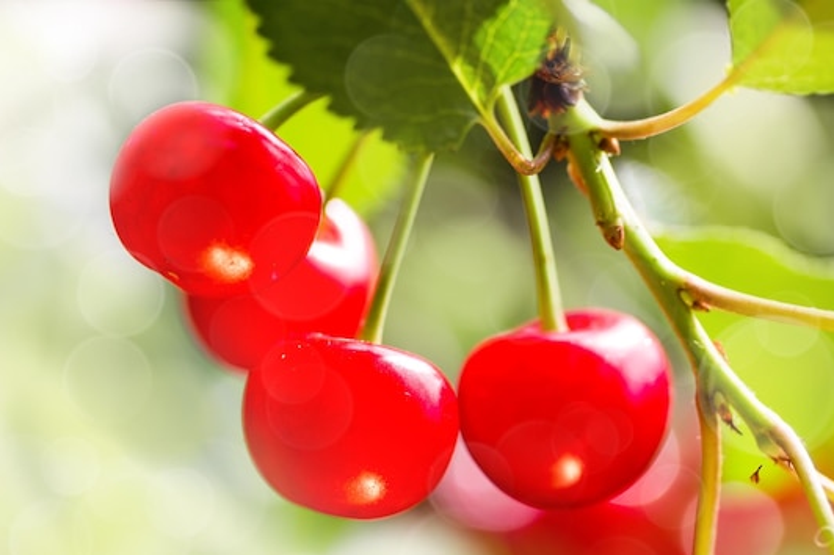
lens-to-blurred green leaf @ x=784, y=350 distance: 23.6 centimetres
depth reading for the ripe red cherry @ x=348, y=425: 16.2 centimetres
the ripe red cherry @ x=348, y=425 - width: 2.0 centimetres
